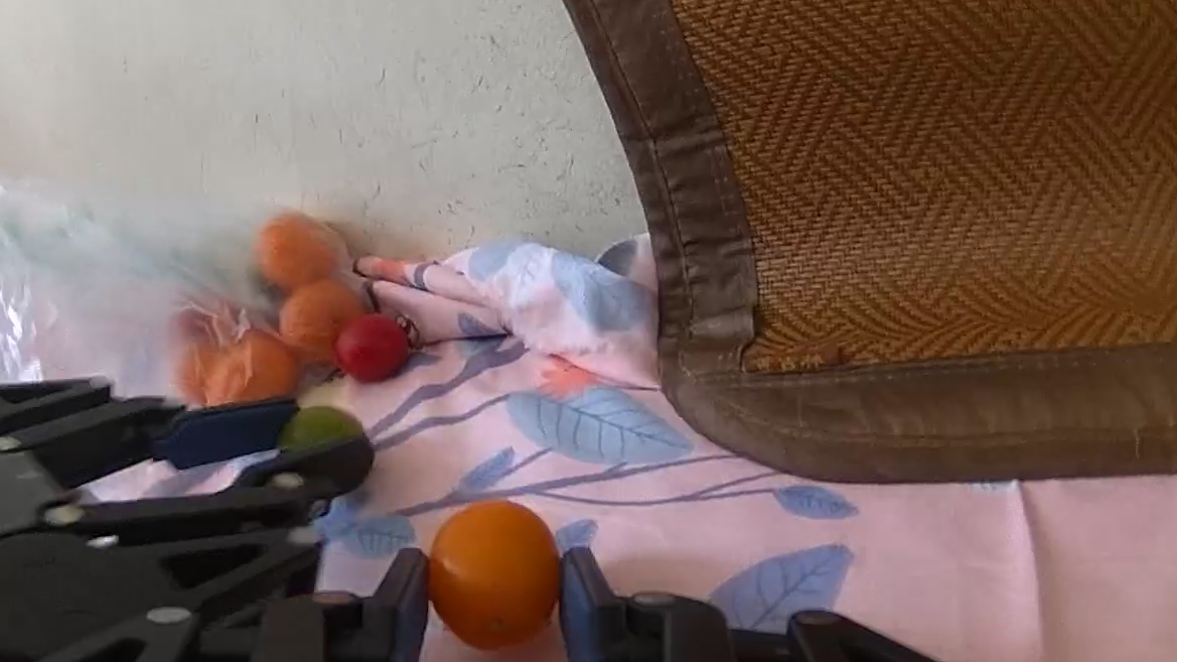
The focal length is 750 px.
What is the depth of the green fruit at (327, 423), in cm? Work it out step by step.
Physical size ≈ 2.4 cm
Endpoints: (281, 434), (353, 417)
Size in pixels = √((353 − 281)² + (434 − 417)²) = 74 px
Distance from the camera = focal length × physical size / size in pixels = 750 × 2.4 / 74 = 24.3 cm
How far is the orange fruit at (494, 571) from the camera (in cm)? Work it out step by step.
Physical size ≈ 2.9 cm
Endpoints: (494, 500), (494, 650)
Size in pixels = 650 − 500 = 150 px
Distance from the camera = focal length × physical size / size in pixels = 750 × 2.9 / 150 = 14.5 cm
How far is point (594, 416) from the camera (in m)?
0.23
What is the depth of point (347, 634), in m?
0.10
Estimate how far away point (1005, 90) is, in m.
0.17
